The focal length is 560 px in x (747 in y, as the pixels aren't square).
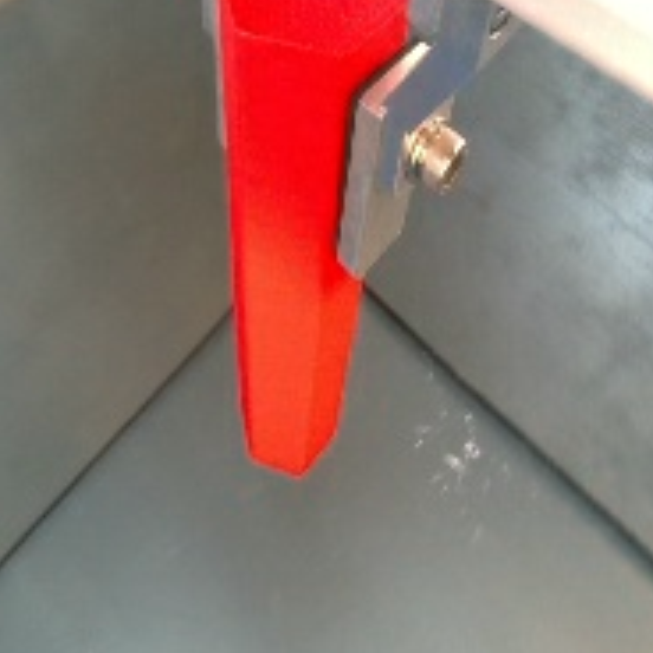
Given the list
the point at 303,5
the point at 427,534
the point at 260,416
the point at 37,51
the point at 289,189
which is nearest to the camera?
the point at 303,5

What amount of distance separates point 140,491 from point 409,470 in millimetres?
180

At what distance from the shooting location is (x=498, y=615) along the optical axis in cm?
35.3

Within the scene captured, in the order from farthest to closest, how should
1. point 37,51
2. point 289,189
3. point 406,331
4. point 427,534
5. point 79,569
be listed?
point 406,331 > point 427,534 > point 79,569 > point 37,51 > point 289,189

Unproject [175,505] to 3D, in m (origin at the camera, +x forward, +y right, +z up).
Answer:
(0.357, -0.098, -0.087)

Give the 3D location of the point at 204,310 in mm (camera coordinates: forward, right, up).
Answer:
(401, -90, 9)

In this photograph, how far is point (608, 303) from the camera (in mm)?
371

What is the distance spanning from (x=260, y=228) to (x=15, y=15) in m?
0.248

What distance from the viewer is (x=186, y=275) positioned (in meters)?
0.389

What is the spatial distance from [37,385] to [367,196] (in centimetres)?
27.6

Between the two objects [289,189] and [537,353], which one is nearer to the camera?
[289,189]

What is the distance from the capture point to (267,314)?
179 millimetres

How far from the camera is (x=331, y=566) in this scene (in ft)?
1.161

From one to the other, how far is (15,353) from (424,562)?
0.270 metres

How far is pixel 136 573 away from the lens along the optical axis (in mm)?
337

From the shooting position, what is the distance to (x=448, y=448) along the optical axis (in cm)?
39.5

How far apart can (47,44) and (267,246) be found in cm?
24.3

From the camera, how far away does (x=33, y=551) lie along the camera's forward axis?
0.335 metres

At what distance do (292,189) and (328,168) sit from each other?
0.48 inches

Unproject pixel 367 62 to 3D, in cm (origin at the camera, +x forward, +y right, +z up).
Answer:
(12.5, 0.9, 4.5)

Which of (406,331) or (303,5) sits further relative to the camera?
(406,331)

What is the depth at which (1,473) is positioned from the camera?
0.320 metres

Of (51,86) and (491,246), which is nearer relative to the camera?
(51,86)
